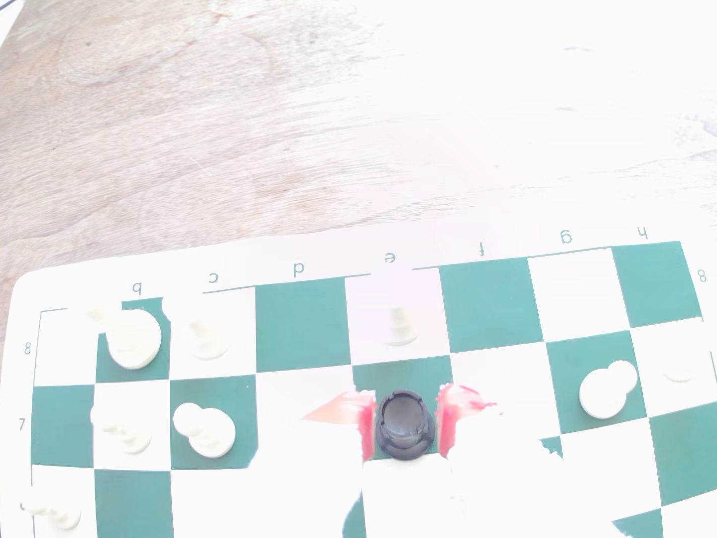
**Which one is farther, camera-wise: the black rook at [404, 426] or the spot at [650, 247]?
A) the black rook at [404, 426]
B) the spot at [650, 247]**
B

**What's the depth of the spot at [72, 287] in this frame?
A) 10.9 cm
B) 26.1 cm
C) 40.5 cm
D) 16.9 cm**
B

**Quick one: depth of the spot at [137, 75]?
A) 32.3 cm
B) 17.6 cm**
A

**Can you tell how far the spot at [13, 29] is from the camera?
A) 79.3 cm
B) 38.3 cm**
B

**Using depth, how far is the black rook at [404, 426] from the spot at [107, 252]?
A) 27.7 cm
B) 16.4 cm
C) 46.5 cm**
B

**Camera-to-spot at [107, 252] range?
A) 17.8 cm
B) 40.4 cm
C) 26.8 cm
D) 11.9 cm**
C

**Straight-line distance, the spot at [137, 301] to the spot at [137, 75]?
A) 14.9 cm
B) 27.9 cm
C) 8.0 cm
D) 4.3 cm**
A

